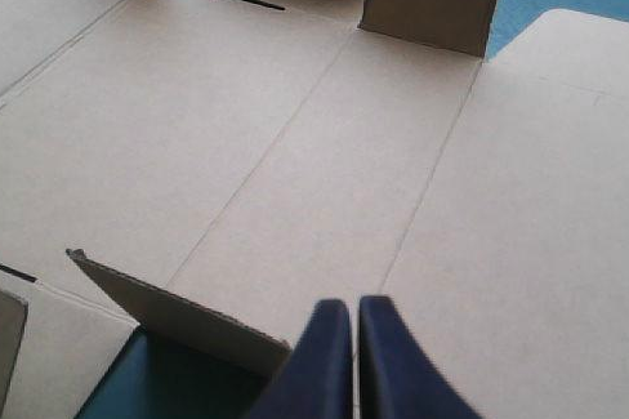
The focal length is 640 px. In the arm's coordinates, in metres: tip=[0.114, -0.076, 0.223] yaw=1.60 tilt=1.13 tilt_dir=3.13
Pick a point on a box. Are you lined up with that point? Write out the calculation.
Box: pixel (328, 156)
Where the gripper would land if lowered straight down: below the image
Gap right in the image: about -0.001 m
Gap up in the image: about 0.217 m
Image right, in the arm's axes = (cos(yaw), sin(yaw)) = (cos(1.60), sin(1.60)) = (-0.029, 1.000)
Image up, in the arm's axes = (-sin(yaw), cos(yaw)) = (-1.000, -0.029)
Move = gap right * image right + gap up * image up = -0.001 * (-0.029, 1.000) + 0.217 * (-1.000, -0.029) = (-0.217, -0.007) m
Target = tip + move = (0.114, -0.076) + (-0.217, -0.007) = (-0.103, -0.083) m
Length of the move = sqrt((-0.217)^2 + (-0.007)^2) = 0.217 m
Lined up (within 0.02 m)? 0.217 >= 0.02, so no
